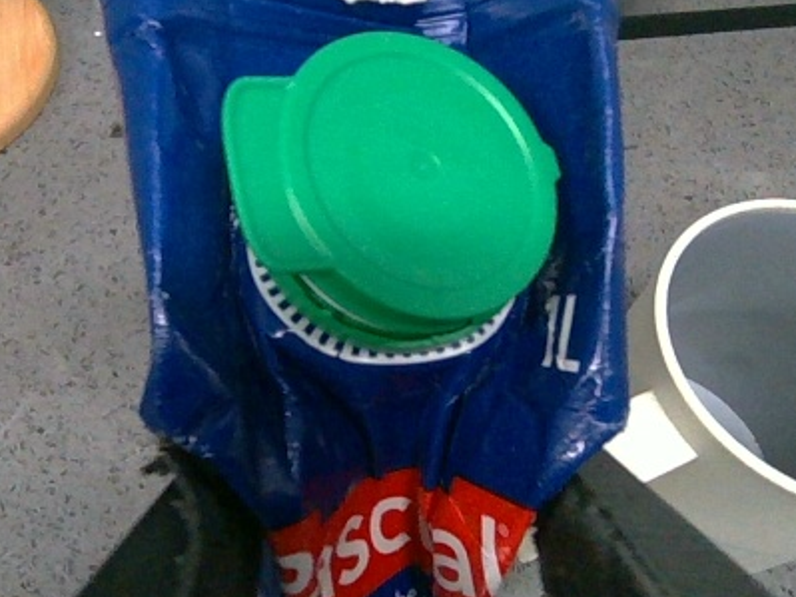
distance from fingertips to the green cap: 4 centimetres
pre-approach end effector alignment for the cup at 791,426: right: 14 centimetres, down: 10 centimetres
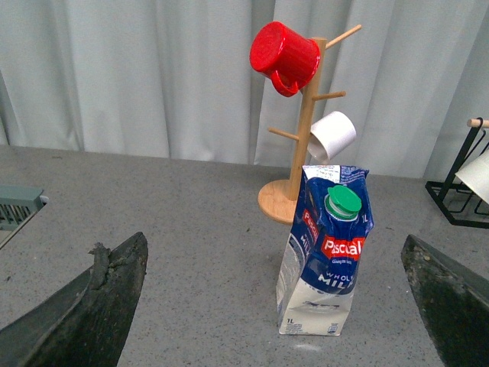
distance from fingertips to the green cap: 19 centimetres
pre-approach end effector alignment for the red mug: right: 4 centimetres, up: 2 centimetres
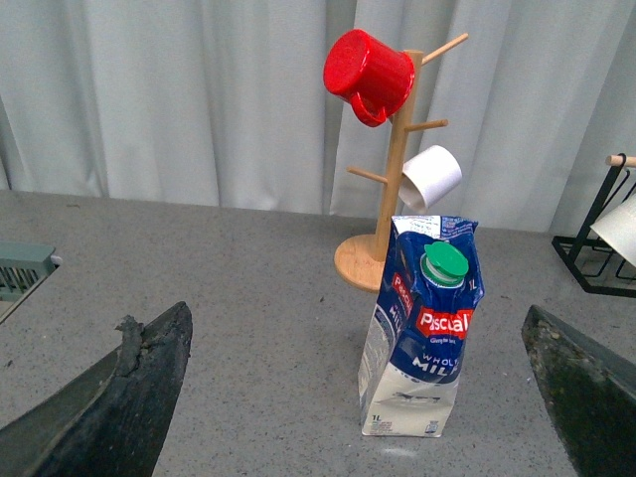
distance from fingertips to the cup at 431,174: 44 centimetres
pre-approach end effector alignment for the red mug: right: 4 centimetres, up: 2 centimetres
